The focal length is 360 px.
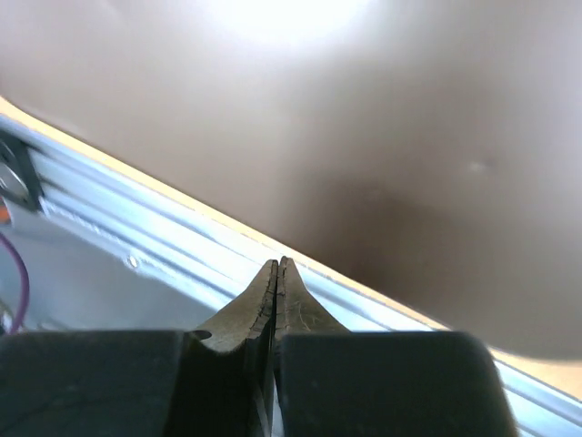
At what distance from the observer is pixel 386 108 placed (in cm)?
12.6

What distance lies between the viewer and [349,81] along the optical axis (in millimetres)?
126

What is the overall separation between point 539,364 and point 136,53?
0.23 meters

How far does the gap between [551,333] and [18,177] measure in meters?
0.33

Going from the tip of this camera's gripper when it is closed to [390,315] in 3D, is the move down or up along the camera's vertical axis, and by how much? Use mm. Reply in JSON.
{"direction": "down", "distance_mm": 31}

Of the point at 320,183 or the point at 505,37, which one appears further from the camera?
the point at 320,183

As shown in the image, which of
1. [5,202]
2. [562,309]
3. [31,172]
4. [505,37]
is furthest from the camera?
[5,202]

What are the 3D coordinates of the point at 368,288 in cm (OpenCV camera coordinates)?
(3.9, 3.4, 18.5)

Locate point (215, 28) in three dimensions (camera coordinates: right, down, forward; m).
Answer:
(-0.029, -0.072, 0.133)

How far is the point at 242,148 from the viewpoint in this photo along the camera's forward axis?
6.35 inches

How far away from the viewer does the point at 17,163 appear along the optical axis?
23.7 centimetres

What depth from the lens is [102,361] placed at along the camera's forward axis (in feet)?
0.11

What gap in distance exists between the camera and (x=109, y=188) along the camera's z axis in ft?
0.72

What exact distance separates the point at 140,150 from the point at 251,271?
3.54 inches

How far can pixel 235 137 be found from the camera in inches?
6.26

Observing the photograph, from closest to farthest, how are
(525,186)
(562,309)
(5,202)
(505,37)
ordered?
(505,37) < (525,186) < (562,309) < (5,202)

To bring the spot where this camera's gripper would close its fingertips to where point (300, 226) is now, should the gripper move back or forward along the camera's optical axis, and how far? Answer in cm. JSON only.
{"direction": "forward", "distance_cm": 2.7}

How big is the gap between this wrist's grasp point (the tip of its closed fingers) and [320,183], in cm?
4.0

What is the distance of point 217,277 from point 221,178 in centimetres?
7.7

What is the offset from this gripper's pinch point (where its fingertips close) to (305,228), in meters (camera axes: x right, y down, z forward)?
(0.011, -0.015, 0.028)

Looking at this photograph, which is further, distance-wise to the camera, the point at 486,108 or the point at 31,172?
the point at 31,172

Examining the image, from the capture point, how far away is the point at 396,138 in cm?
13.1

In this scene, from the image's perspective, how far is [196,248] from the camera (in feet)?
0.72

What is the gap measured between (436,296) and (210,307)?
154 mm

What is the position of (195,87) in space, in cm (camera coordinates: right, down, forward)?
(-4.1, -5.6, 15.1)

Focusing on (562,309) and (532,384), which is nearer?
(562,309)
